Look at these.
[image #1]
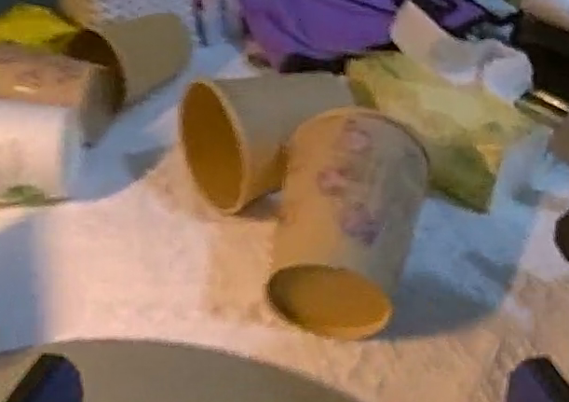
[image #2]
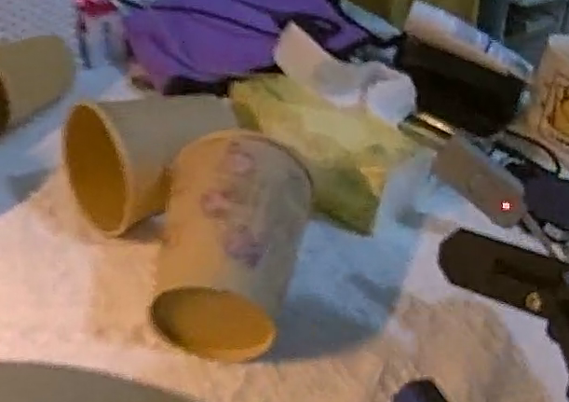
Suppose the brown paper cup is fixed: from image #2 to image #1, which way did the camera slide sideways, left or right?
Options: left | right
left
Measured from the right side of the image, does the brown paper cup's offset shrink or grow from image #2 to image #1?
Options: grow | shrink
shrink
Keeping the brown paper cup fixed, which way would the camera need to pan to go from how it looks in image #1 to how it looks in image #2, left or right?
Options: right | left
right
